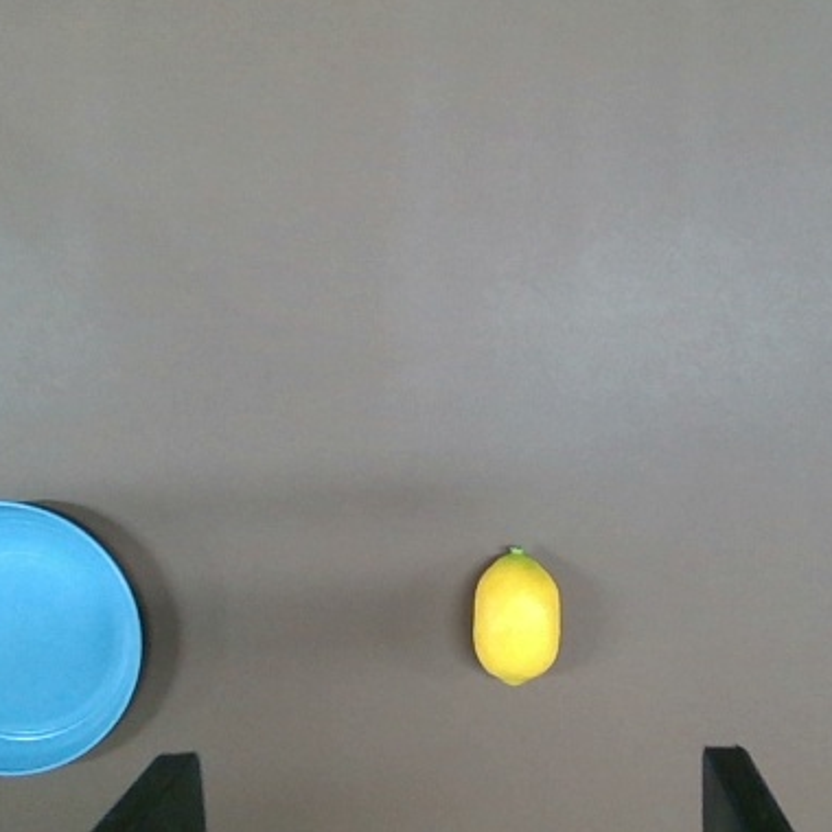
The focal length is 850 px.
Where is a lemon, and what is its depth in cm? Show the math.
Location: (517, 592)
Edge pixels: (516, 548), (516, 684)
Span in pixels = 684 - 548 = 136 px
Actual span: about 9.0 cm
Distance = focal length * actual span / span in pixels = 850 * 9.0 / 136 = 56.2 cm
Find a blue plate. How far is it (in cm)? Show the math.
Location: (3, 618)
Edge pixels: (2, 502), (2, 773)
Span in pixels = 773 - 502 = 271 px
Actual span: about 19.5 cm
Distance = focal length * actual span / span in pixels = 850 * 19.5 / 271 = 61.2 cm
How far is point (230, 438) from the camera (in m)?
0.606
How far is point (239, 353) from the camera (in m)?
0.602
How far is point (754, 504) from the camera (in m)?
0.606
